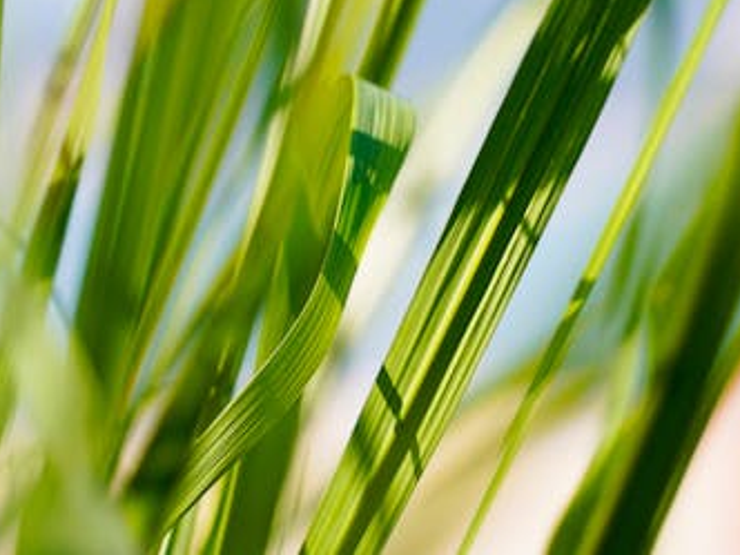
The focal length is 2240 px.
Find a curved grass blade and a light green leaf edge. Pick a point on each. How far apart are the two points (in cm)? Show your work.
Curved grass blade: at (725, 250), depth ≈ 48.0 cm
Light green leaf edge: at (324, 297), depth ≈ 42.0 cm
Offset in the image plane ≈ 8.3 cm
Depth offset = 48.0 - 42.0 = 6.0 cm
Total distance = sqrt(offset in the image plane^2 + depth offset^2) = sqrt(8.3^2 + 6.0^2) = 10.2 cm
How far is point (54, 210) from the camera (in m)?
0.482
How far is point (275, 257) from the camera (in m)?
0.487
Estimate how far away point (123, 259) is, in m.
0.446
